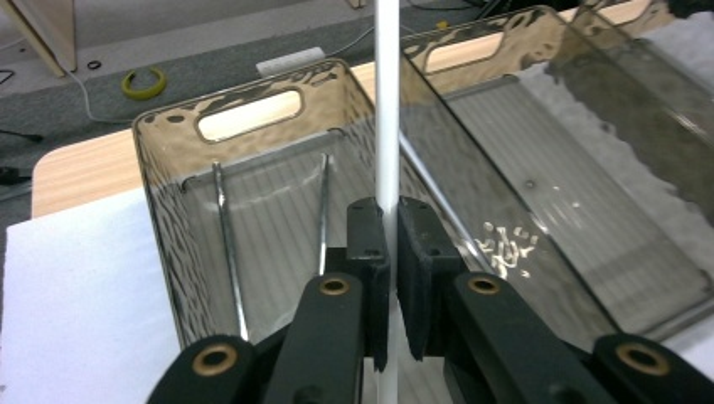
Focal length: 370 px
Input: Does the spot at pixel 627,106 appear deeper in the image than the chopstick located at 388,101? Write 1 for yes and 0 for no.
Output: 1
Input: Of the spot at pixel 570,192 and the spot at pixel 130,322, which lies nearer to the camera?
Output: The spot at pixel 130,322, I think.
Input: depth check: the spot at pixel 639,297 vs the spot at pixel 83,46, which is farther
Output: the spot at pixel 83,46
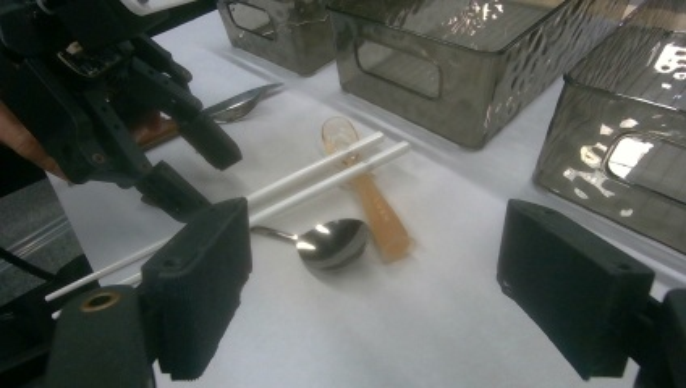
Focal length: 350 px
Input: Does the spot at pixel 497,238 appear deeper in the image than the spot at pixel 70,212? Write 1 for yes and 0 for no.
Output: 0
Input: Of the white chopsticks located at 317,168 and the spot at pixel 178,41, which lies nearer to the camera?
Output: The white chopsticks located at 317,168, I think.
Input: depth check: the spot at pixel 573,71 vs the spot at pixel 533,52, which is farther
Output: the spot at pixel 533,52
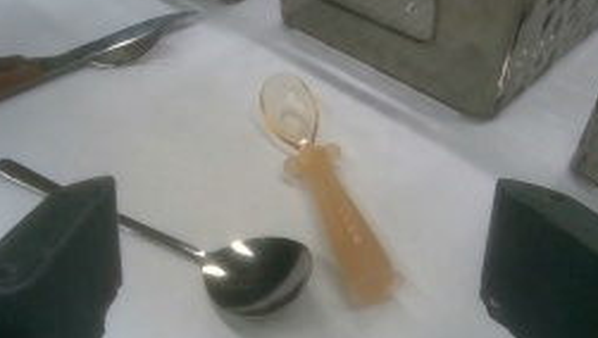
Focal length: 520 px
Input: Does the shiny metal spoon located at 258,274 appear deeper in the image than the orange translucent plastic spoon located at 334,208? Write 1 for yes and 0 for no.
Output: 0
Input: Of the spot at pixel 539,282 and the spot at pixel 427,251, which lies nearer to the camera?
Output: The spot at pixel 539,282, I think.
Input: depth check: the spot at pixel 103,215 vs the spot at pixel 51,82, which is farther
Output: the spot at pixel 51,82
